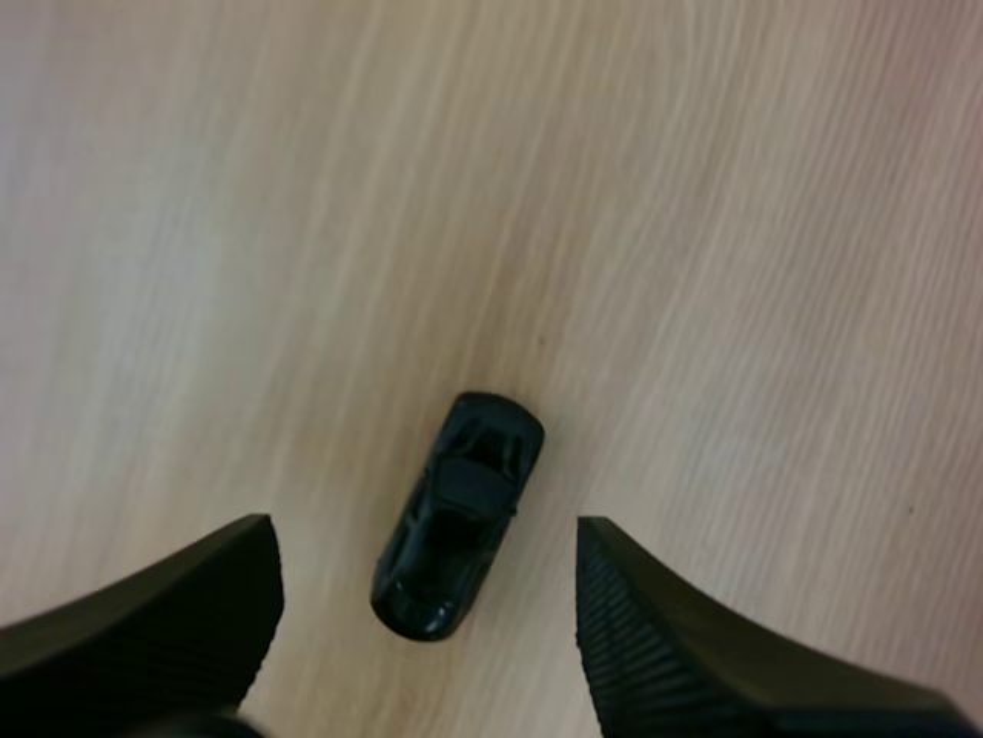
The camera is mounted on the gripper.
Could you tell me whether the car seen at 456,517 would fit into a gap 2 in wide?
yep

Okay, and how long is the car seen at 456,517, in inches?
It's 2.8 in long.

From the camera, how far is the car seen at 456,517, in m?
0.160 m from the camera.

